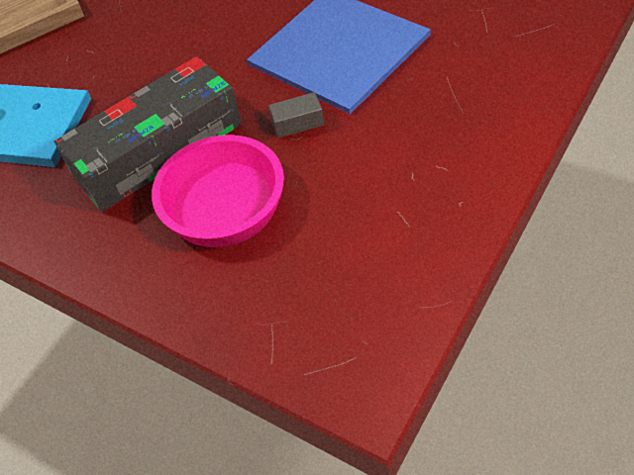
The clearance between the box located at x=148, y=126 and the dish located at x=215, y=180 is 6 mm.
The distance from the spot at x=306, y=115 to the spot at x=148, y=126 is 98 mm.
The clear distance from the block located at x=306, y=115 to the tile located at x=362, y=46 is 7 mm.
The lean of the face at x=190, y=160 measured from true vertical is 19 degrees.
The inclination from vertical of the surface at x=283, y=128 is 0 degrees.
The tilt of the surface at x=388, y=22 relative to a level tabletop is 0 degrees.
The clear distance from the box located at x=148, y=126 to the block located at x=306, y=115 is 19 mm.
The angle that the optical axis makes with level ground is 53 degrees.
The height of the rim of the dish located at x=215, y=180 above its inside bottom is 15 mm.
